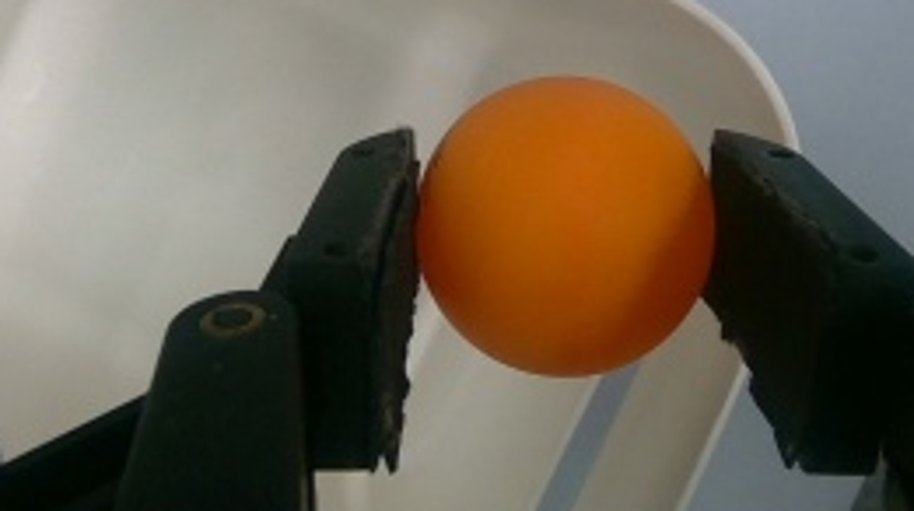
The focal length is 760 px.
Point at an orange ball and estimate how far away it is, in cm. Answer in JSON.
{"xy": [565, 204], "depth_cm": 8.0}
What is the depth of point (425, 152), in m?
0.267
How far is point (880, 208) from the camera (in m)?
0.274
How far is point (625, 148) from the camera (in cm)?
8.4
